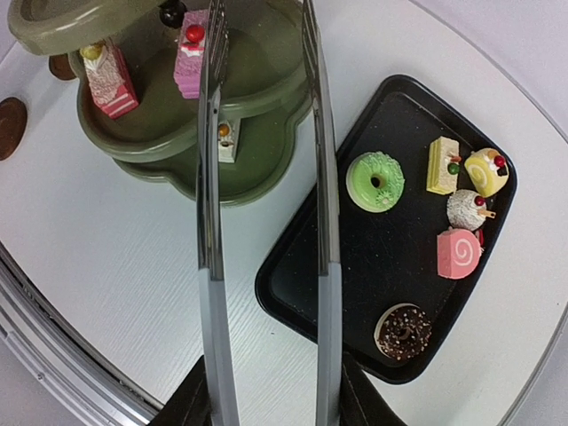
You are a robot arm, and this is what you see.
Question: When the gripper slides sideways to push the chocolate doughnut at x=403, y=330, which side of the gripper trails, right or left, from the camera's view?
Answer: left

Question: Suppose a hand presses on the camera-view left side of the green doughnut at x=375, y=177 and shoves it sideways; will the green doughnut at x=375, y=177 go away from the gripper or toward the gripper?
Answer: away from the gripper

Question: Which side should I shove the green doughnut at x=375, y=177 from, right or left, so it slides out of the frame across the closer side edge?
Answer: left

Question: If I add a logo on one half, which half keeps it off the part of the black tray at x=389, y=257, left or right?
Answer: left

